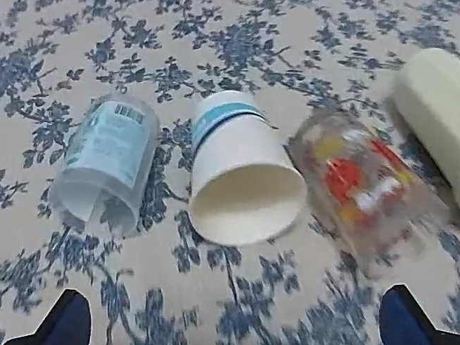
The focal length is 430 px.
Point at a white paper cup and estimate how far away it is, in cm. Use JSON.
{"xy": [246, 191], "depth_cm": 25.0}
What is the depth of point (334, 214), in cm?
25.9
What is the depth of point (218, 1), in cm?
47.0
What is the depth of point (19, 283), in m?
0.24
